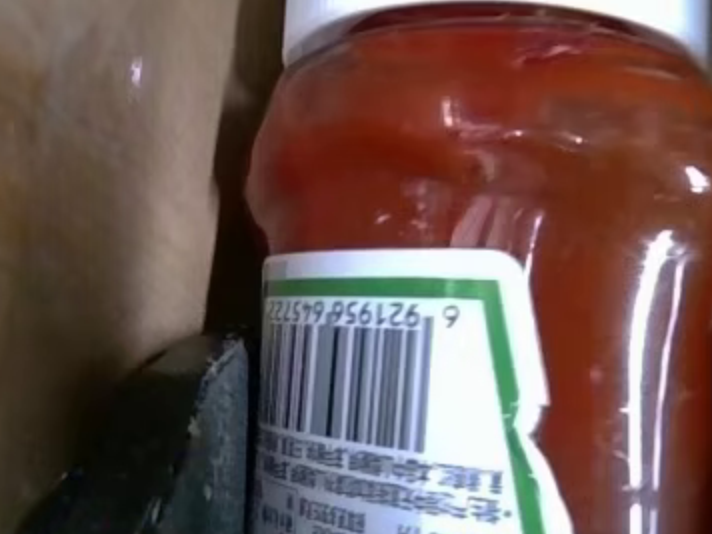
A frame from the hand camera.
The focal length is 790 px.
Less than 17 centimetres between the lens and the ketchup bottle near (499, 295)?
Yes

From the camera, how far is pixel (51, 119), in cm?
Maybe 8.2 centimetres.

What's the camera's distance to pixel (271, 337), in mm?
Estimated at 84 millimetres.

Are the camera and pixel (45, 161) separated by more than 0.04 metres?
Yes

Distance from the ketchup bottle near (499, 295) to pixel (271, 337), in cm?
Looks like 2.6 centimetres.

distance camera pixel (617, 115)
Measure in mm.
Its depth is about 73 millimetres.

